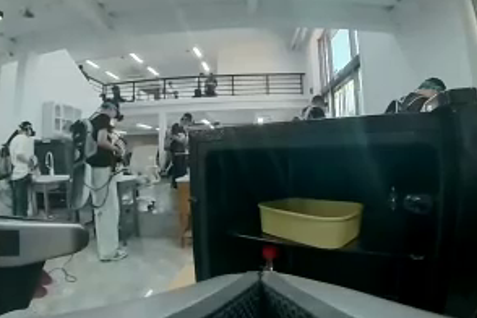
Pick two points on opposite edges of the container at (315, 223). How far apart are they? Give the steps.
True size ≈ 15.2 cm
Edge pixels: (262, 219), (359, 227)
Size in the image = √((359 − 262)² + (227 − 219)²) = 97 px
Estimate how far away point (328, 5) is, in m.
2.838
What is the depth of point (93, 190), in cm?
201.0
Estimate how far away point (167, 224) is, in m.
3.037
